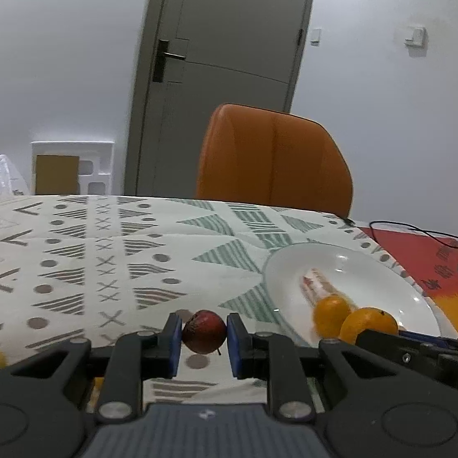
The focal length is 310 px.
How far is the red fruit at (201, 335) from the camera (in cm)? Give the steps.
True span ≈ 2.0 cm
Opposite edges: (190, 349), (218, 315)
Span in the image = √((218 − 190)² + (349 − 315)²) = 44 px
Distance from the camera = focal length × true span ÷ span in the image = 310 × 2.0 ÷ 44 = 14.1 cm
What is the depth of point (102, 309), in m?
0.246
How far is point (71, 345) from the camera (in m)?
0.090
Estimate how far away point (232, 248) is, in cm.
37.7
